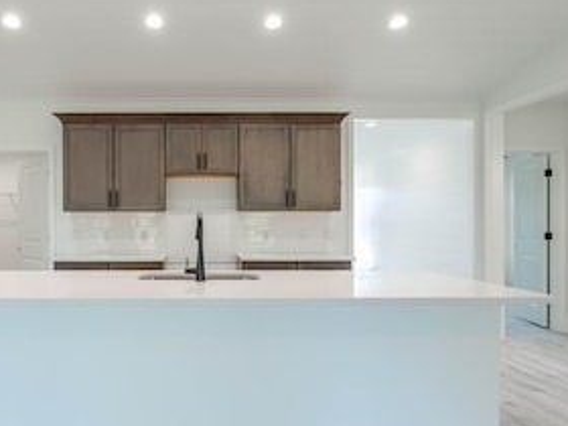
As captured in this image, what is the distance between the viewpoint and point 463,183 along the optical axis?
20.4 feet

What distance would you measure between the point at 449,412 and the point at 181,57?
358 centimetres

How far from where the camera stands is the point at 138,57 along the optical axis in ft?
15.6

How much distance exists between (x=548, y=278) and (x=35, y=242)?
5.97 meters

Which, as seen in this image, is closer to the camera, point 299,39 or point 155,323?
point 155,323

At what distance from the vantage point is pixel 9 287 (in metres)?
2.44

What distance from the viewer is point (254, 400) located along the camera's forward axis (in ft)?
8.61

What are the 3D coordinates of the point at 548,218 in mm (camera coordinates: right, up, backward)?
(2906, -72, -6793)

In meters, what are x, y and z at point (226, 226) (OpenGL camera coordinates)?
(-0.67, -0.15, -5.74)

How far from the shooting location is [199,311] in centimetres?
258

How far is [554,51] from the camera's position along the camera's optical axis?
5.09 metres

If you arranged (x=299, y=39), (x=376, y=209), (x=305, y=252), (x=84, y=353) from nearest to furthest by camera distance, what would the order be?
(x=84, y=353)
(x=299, y=39)
(x=305, y=252)
(x=376, y=209)

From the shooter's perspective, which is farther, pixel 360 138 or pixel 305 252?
pixel 360 138

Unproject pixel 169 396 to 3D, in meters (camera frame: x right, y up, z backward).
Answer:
(-0.58, -0.90, -2.55)

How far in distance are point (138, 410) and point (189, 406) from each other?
250 mm

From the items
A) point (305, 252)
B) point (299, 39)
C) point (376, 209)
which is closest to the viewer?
point (299, 39)

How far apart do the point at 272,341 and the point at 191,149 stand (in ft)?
10.0

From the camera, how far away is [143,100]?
5.44 metres

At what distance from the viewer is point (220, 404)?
8.51 feet

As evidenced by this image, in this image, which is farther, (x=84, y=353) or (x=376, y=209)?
(x=376, y=209)

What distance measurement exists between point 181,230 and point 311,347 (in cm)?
321

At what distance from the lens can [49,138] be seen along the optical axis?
5340 millimetres

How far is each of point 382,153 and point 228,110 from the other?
8.70ft
